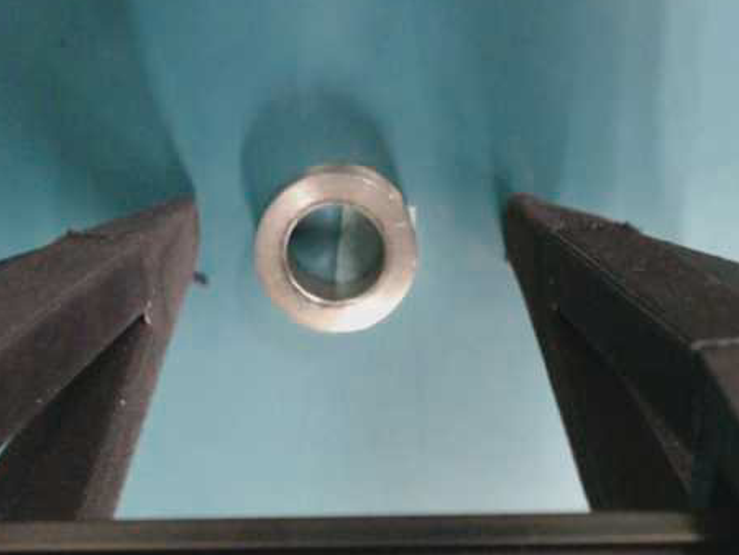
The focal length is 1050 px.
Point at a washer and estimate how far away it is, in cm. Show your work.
Pixel: (312, 301)
Endpoints: (335, 165), (335, 332)
Size in the image = 332 - 165 = 167 px
Physical size ~ 2.2 cm
Distance from the camera = focal length * physical size / size in the image = 1050 * 2.2 / 167 = 13.8 cm
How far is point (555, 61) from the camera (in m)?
0.140
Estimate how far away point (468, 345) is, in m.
0.145
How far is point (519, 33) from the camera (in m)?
0.139
